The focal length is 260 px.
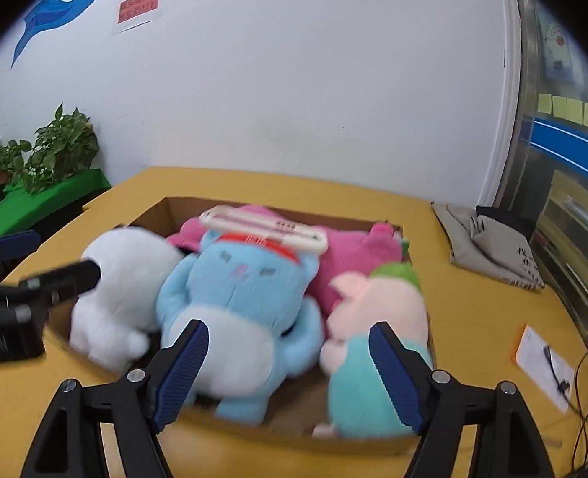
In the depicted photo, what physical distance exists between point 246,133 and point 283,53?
31.1 centimetres

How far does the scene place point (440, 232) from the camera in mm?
627

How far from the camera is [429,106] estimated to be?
2.196 feet

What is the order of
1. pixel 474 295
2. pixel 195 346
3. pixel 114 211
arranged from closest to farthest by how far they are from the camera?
1. pixel 195 346
2. pixel 474 295
3. pixel 114 211

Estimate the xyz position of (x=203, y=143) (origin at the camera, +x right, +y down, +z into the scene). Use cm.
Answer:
(-33.5, -36.0, 87.4)

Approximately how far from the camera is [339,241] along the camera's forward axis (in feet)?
1.029

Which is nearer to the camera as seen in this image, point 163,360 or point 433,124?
point 163,360

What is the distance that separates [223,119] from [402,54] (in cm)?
64.2

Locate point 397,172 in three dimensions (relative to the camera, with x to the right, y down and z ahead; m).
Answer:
(0.351, -0.228, 0.810)

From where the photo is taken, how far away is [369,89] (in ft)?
2.253

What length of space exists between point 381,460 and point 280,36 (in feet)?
3.256

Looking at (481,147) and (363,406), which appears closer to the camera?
(363,406)

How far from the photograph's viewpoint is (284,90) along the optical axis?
736 mm

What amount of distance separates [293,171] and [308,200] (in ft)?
0.702

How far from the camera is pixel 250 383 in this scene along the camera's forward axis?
7.76 inches

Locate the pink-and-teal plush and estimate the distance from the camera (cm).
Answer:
[359, 387], 17.4 cm

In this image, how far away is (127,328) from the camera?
8.82 inches

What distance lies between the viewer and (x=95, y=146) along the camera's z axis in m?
0.894
